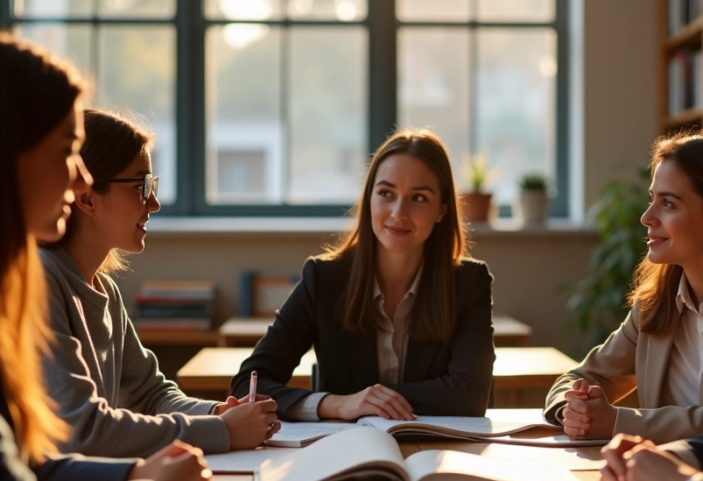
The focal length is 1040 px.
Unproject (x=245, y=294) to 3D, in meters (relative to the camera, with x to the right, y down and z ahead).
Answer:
(-0.51, 0.26, 5.01)

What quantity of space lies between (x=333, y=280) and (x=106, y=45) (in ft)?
11.2

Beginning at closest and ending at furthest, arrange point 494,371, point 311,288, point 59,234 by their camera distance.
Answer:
point 59,234
point 311,288
point 494,371

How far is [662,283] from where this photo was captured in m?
2.20

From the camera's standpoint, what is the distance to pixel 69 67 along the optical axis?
1257mm

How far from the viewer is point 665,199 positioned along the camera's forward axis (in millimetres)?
2125

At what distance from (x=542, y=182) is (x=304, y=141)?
1277mm

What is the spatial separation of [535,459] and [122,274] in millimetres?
3643

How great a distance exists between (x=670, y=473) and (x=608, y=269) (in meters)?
3.53

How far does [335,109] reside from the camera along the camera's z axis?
5458 mm

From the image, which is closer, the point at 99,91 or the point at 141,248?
the point at 141,248

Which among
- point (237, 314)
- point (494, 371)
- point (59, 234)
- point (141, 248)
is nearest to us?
point (59, 234)

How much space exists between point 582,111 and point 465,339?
306cm

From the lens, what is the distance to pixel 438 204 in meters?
2.48

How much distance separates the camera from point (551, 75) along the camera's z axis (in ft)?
18.0

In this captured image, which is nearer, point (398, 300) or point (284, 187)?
point (398, 300)

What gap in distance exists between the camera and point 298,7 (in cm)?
541

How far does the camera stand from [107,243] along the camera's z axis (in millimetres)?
1932

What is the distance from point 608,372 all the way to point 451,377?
360 mm

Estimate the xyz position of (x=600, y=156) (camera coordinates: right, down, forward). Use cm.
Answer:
(125, -42, 518)

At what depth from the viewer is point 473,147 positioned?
215 inches

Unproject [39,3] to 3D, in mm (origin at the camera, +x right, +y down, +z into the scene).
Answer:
(-1581, -1205, 5400)
